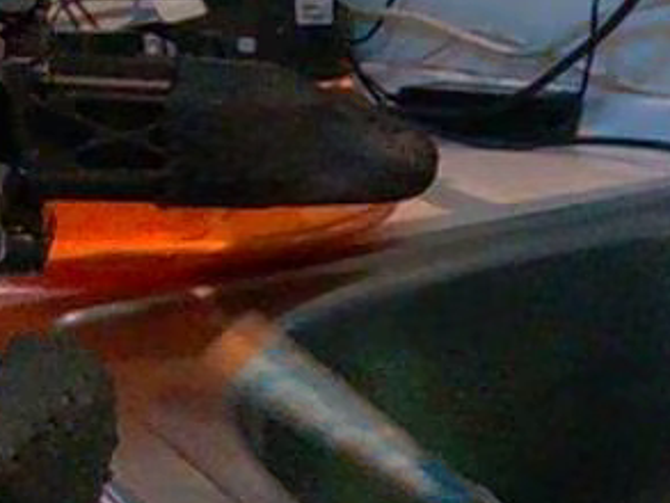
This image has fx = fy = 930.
What's farther from the viewpoint: point (149, 158) or point (136, 426)?
Point (136, 426).
What's farther from the viewpoint: point (174, 414) or point (104, 85)?
Point (174, 414).
What's farther from the viewpoint: point (328, 110) or point (426, 33)?
Point (426, 33).
How far away does point (225, 88) sit from the point where this was shot?
183 millimeters.
How much is the distance from point (225, 88) to point (149, 158)?
20 millimeters.
How much is the distance from point (104, 85) to point (426, 33)?
638 millimeters.
